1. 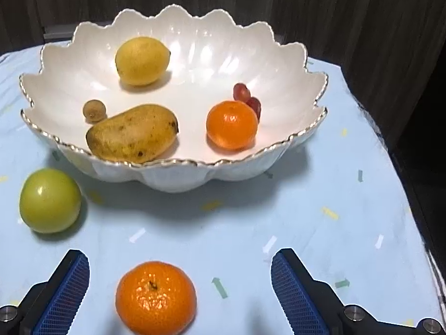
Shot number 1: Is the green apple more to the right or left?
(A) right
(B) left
(B)
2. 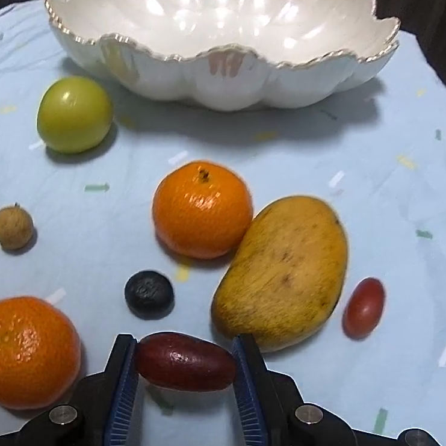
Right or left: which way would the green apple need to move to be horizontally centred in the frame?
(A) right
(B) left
(A)
